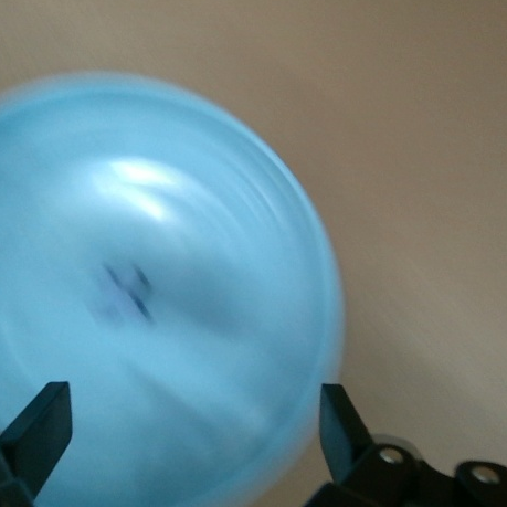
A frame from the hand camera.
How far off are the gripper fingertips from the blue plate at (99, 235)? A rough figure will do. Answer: 9 cm.
